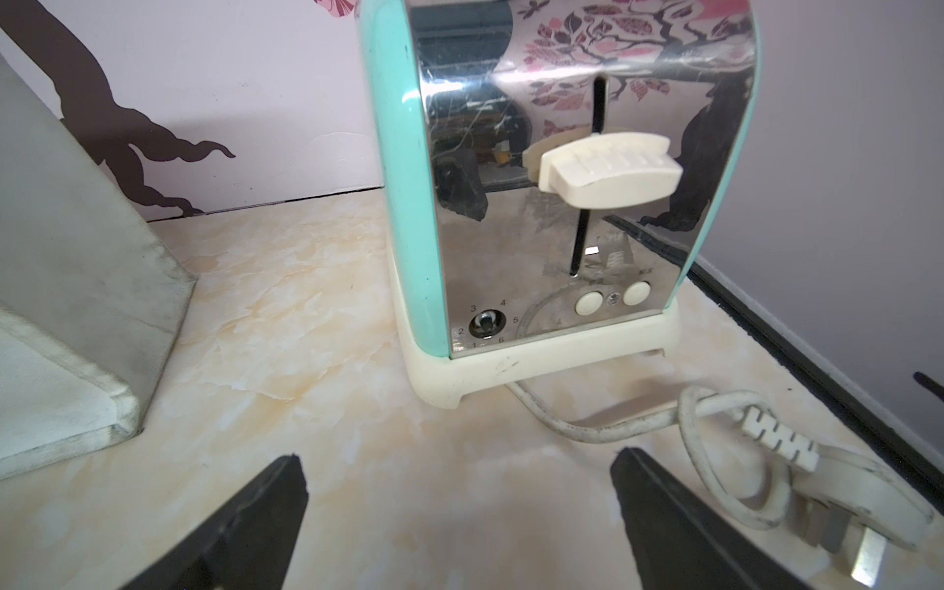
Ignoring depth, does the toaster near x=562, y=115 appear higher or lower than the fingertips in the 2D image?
higher
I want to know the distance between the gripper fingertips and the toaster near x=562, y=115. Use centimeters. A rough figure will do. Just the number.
12
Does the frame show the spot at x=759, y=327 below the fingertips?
no
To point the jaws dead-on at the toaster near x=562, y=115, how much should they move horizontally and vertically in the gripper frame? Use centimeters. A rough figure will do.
right by 4 and up by 8
